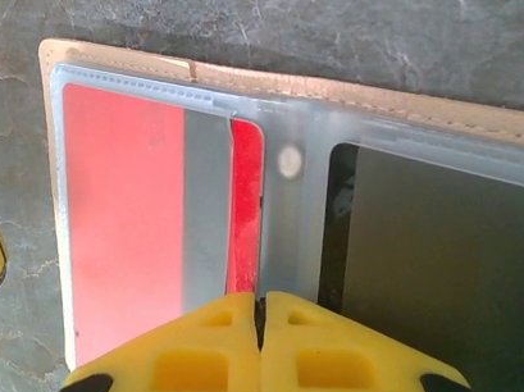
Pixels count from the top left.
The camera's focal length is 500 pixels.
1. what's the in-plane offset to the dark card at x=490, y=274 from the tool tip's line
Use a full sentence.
Getting the TCP in line with the dark card at x=490, y=274 takes 3.2 centimeters right and 2.3 centimeters up.
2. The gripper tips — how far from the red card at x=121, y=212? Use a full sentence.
The distance from the fingertips to the red card at x=121, y=212 is 5.0 centimeters.
